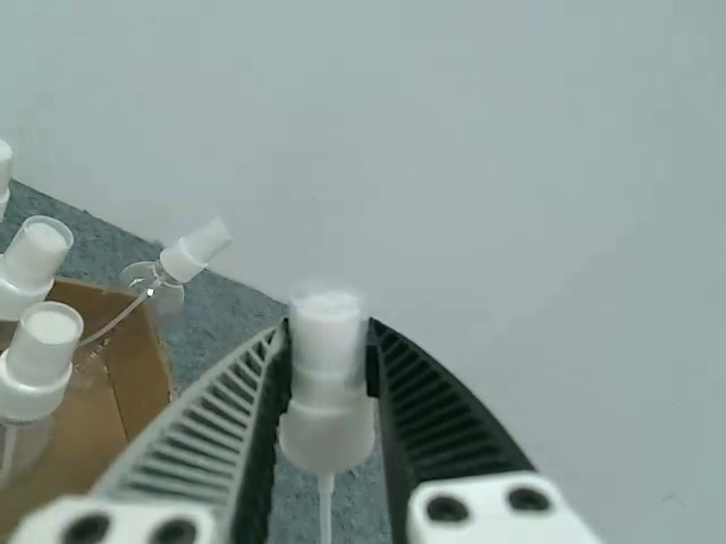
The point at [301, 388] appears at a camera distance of 13 centimeters.
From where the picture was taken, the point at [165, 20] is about 44 centimeters away.
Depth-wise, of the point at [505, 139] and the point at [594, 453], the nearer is the point at [505, 139].
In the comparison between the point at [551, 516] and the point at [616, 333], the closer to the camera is the point at [551, 516].
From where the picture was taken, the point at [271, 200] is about 55 centimeters away.
